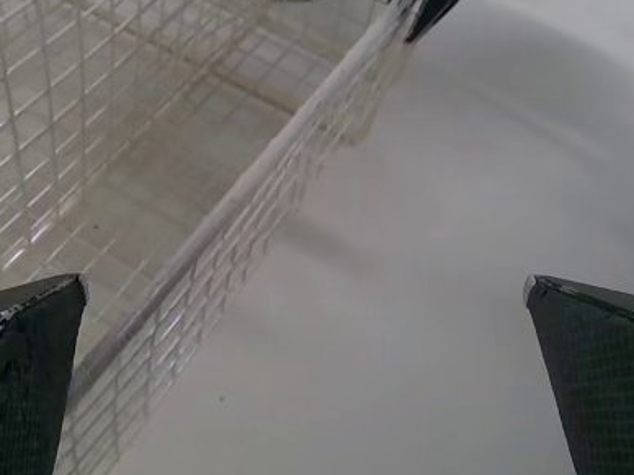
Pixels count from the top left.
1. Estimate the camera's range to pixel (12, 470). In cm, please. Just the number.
6.7
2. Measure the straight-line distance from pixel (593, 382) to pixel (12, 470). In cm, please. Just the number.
7.1
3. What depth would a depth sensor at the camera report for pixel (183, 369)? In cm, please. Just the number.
21.2
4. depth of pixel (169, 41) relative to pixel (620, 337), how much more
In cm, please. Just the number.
23.1
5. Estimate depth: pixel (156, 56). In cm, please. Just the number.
30.2
